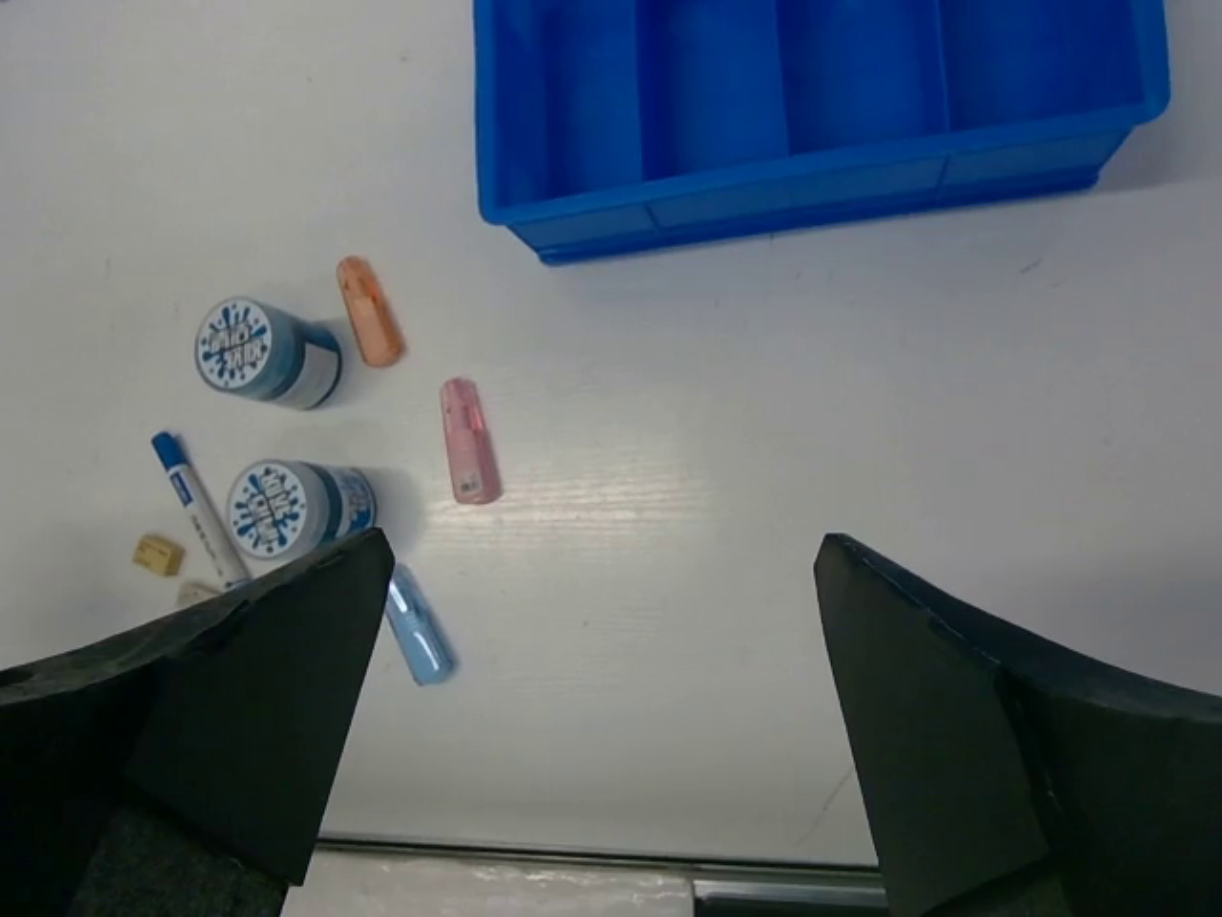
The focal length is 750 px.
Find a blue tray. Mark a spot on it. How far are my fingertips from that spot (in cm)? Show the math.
Where the fingertips would meet: pixel (598, 549), depth ≈ 14.9 cm
Blue tray: pixel (642, 125), depth ≈ 45.2 cm
Ahead = object depth - fingertip depth = 45.2 - 14.9 = 30.3 cm
Right of the fingertips ≈ 1.5 cm
Down from the fingertips ≈ -21.7 cm
Total distance = sqrt(ahead^2 + right^2 + down^2) = sqrt(30.3^2 + 1.5^2 + (-21.7)^2) = 37.3 cm
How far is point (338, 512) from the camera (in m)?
0.48
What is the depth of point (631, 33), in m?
0.50
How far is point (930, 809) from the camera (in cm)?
9.3
